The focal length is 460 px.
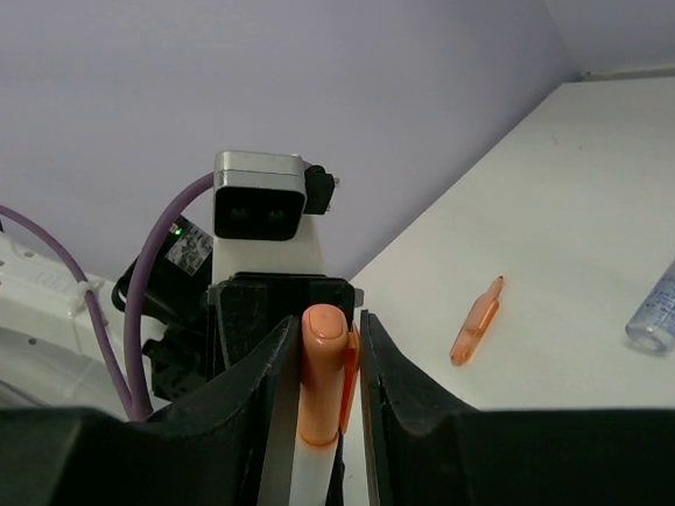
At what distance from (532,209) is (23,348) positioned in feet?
1.875

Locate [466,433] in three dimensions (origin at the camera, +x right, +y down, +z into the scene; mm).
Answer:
(9, 13, 33)

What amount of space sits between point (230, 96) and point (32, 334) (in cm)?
44.0

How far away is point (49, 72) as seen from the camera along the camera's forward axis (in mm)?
614

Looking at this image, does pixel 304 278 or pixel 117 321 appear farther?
pixel 117 321

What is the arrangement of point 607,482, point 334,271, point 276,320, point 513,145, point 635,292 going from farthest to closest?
point 334,271 → point 513,145 → point 635,292 → point 276,320 → point 607,482

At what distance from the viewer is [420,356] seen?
1.710 ft

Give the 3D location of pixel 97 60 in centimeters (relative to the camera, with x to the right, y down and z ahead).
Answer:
(-32.2, -25.8, 62.5)

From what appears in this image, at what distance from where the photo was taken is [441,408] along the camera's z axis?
0.072 m

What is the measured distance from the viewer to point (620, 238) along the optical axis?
1.462 ft

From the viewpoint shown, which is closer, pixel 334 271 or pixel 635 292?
pixel 635 292

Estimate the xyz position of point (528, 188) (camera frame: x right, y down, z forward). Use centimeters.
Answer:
(25.7, -8.7, 61.5)

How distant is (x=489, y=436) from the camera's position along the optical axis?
0.032m

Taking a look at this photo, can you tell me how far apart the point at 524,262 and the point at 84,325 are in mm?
437

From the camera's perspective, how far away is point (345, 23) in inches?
26.78

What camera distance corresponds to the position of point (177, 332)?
326mm

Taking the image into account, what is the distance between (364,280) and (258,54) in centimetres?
37.2

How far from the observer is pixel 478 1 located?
0.706 meters

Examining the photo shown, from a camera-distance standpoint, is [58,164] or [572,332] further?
[58,164]

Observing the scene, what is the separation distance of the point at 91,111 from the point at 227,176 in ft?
1.790

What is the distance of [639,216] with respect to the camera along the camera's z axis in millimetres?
449

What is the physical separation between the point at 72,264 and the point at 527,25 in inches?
28.85

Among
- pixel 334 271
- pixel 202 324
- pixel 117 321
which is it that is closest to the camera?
pixel 202 324
